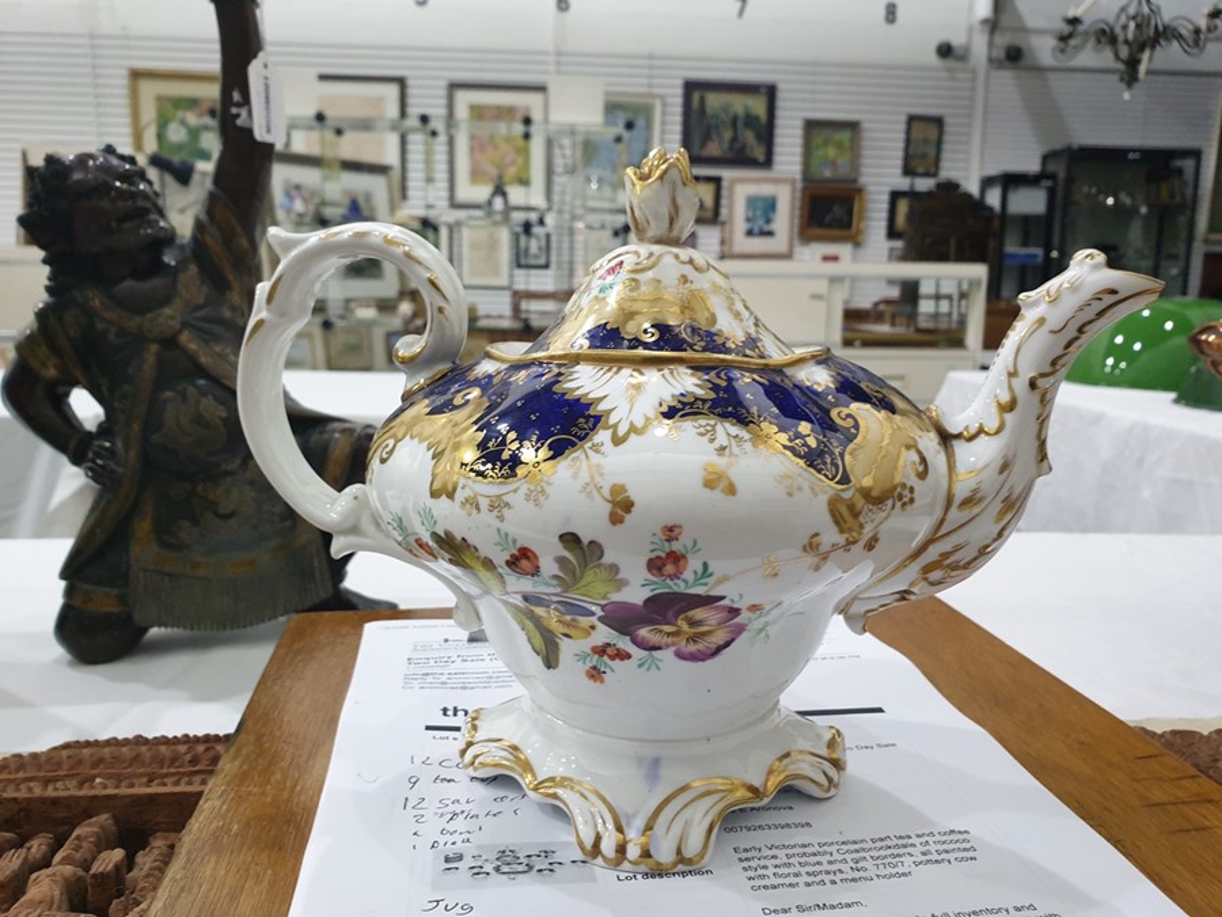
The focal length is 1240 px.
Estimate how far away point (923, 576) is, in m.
0.370
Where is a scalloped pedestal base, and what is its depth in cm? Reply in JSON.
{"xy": [651, 779], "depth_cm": 37.0}
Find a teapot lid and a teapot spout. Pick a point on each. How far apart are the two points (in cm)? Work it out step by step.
Teapot lid: pixel (659, 290), depth: about 36.5 cm
Teapot spout: pixel (1009, 428), depth: about 35.1 cm
Gap across the image: about 10.7 cm
Depth gap = 36.5 - 35.1 = 1.4 cm
Distance = sqrt(gap across the image^2 + depth gap^2) = sqrt(10.7^2 + 1.4^2) = 10.8 cm
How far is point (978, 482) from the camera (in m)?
0.350
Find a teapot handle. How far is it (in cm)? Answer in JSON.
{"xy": [276, 343], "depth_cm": 38.3}
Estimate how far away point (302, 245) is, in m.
0.370
